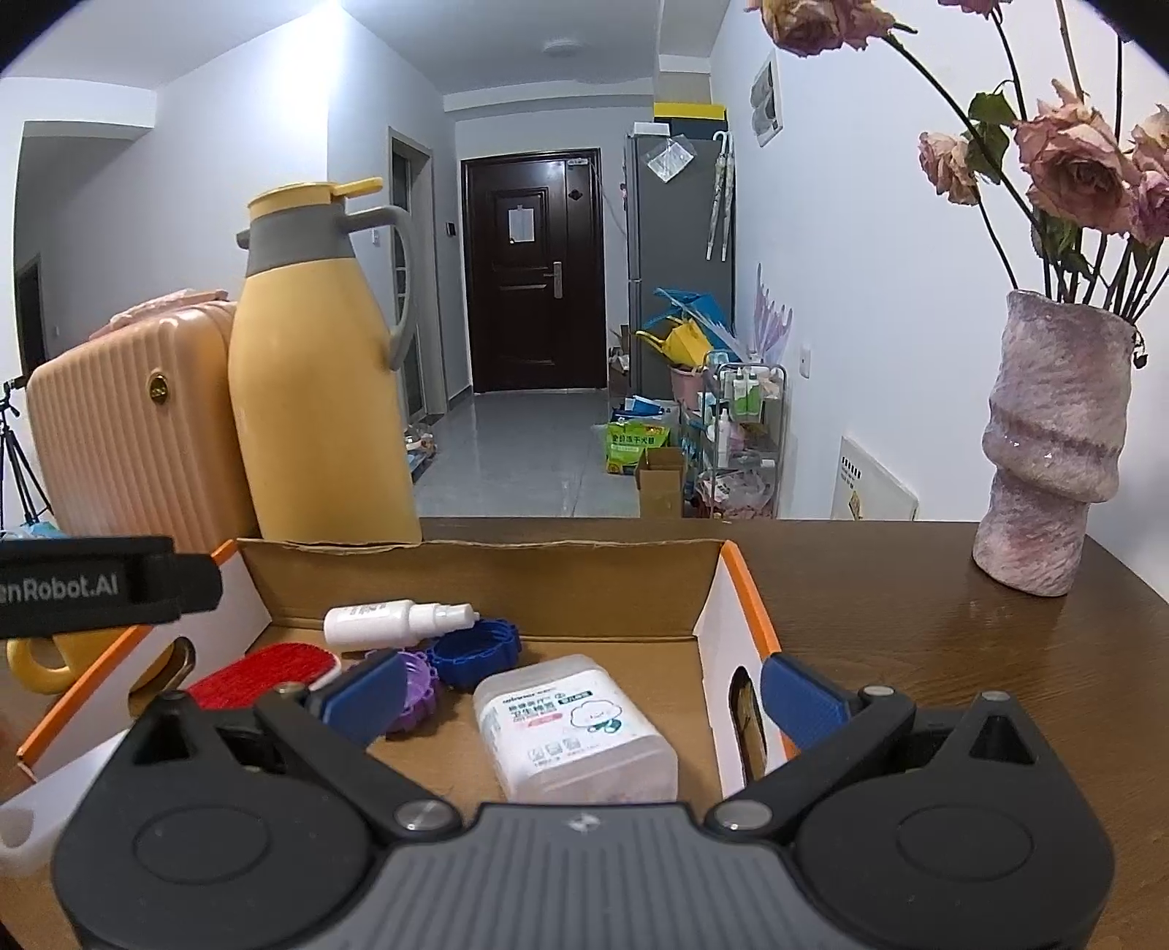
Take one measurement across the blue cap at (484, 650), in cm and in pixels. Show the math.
True size ~ 5.1 cm
Endpoints: (437, 674), (518, 633)
Size in pixels = sqrt((518 - 437)**2 + (674 - 633)**2) = 91 px
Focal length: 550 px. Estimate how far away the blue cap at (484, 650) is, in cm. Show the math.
Depth = focal length * true size / size in pixels = 550 * 5.1 / 91 = 30.8 cm
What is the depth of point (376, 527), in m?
0.403
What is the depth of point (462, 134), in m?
3.576
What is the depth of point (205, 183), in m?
1.952
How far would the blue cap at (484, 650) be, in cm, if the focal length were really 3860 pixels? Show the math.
Depth = focal length * true size / size in pixels = 3860 * 5.1 / 91 = 216.3 cm
